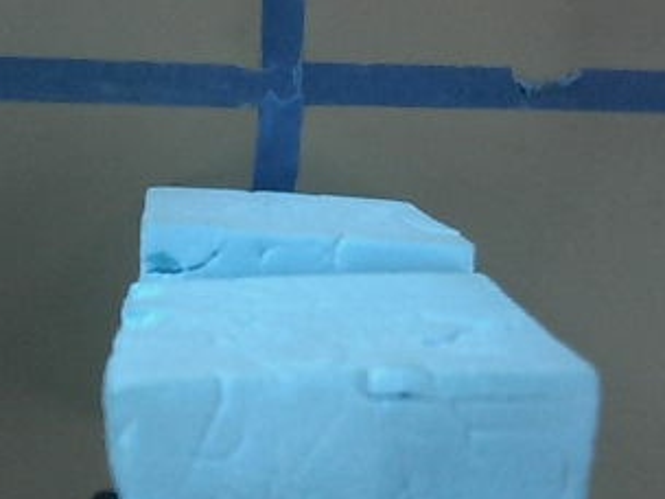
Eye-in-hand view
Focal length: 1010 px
Estimate the real-world distance between the spot at pixel <604, 333> and the spot at pixel <108, 296>.
[1] 119 mm
[2] 62 mm
Answer: [1] 119 mm
Estimate the real-world distance between the spot at pixel <333, 239> and the spot at pixel <585, 213>.
[1] 85 mm
[2] 176 mm
[3] 41 mm
Answer: [1] 85 mm
Estimate the real-world distance between the spot at pixel <386, 289> and the spot at pixel <646, 401>.
[1] 120 mm
[2] 60 mm
[3] 30 mm
Answer: [1] 120 mm
